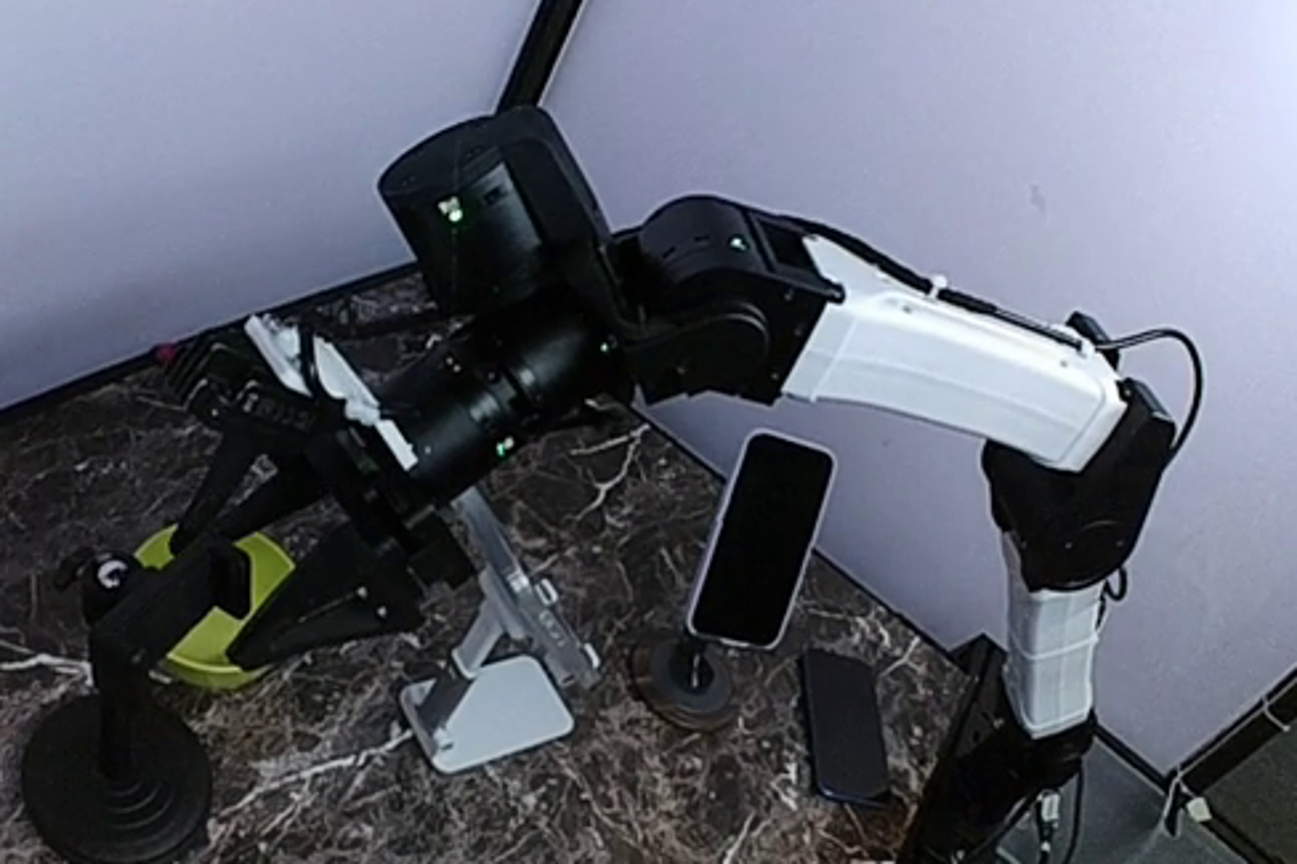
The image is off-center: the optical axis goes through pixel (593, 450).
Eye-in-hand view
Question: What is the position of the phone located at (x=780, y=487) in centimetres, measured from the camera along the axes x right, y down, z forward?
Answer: (12.7, 2.5, 61.9)

